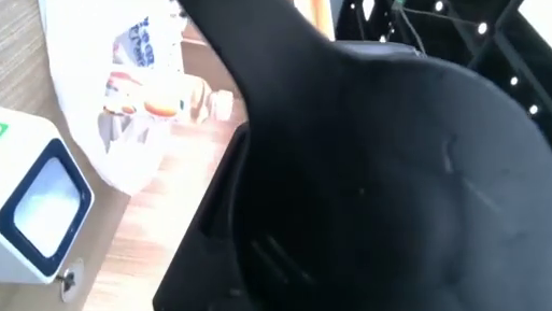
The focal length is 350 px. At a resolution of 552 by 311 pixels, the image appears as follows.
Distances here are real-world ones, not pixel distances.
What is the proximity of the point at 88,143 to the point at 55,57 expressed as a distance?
0.280 ft

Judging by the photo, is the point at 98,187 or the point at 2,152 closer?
the point at 2,152

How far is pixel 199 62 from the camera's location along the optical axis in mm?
885

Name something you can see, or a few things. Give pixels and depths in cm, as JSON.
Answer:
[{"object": "white scanner", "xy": [17, 203], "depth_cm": 25.5}]

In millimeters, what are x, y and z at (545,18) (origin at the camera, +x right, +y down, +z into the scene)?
(1868, -950, 2379)

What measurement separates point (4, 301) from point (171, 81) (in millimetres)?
293

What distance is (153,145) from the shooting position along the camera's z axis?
0.47 meters

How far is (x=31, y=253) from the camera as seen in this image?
27.5 centimetres

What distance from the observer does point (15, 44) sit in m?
0.31

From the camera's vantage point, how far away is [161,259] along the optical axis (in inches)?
24.81

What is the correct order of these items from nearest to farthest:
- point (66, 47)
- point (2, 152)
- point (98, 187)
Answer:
point (2, 152) → point (66, 47) → point (98, 187)

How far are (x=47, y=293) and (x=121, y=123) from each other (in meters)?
0.24

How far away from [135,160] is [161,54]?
0.694ft

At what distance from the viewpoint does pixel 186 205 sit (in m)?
0.72

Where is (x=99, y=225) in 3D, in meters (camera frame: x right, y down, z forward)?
(-0.284, 0.112, 0.578)

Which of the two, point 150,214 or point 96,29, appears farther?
point 150,214

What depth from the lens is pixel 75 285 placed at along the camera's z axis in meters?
0.52

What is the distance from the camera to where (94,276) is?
582 millimetres
